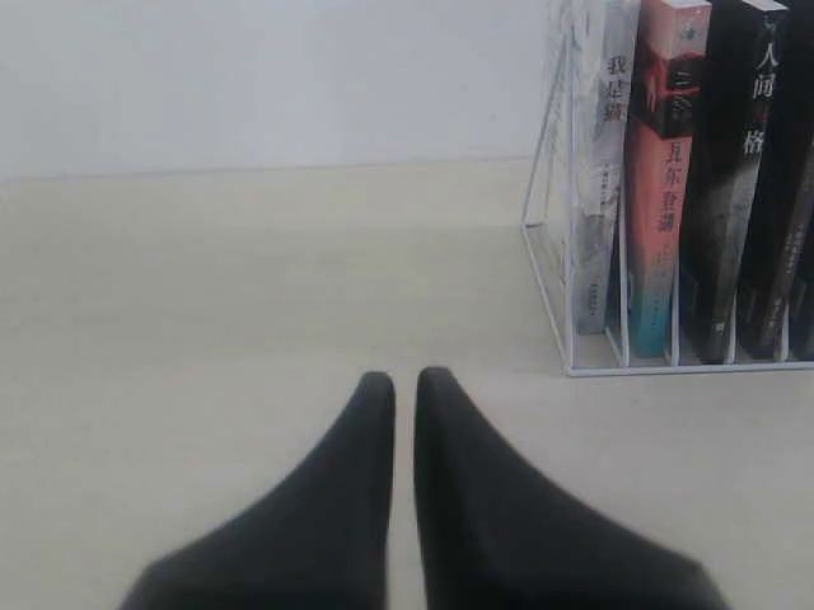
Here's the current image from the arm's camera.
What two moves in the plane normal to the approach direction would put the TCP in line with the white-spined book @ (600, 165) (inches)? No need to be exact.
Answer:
Correction is 4 inches to the right and 0 inches up.
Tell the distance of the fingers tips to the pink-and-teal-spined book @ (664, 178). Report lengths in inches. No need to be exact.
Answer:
My estimate: 10 inches.
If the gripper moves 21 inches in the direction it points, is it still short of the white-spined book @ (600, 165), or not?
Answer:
no
